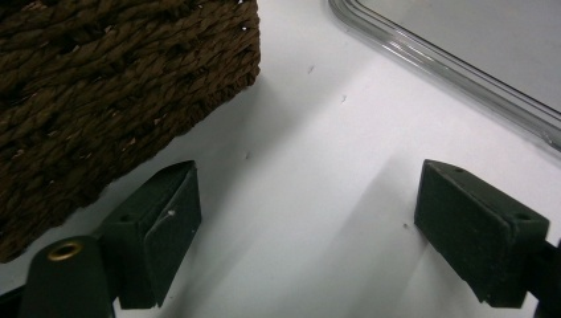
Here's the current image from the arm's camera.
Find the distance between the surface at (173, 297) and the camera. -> 8.8 cm
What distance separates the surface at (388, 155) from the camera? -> 11.2 cm
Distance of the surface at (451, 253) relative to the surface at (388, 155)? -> 4.6 cm
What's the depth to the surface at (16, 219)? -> 8.2 cm
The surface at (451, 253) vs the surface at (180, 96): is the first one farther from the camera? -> No
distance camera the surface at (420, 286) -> 9.0 cm
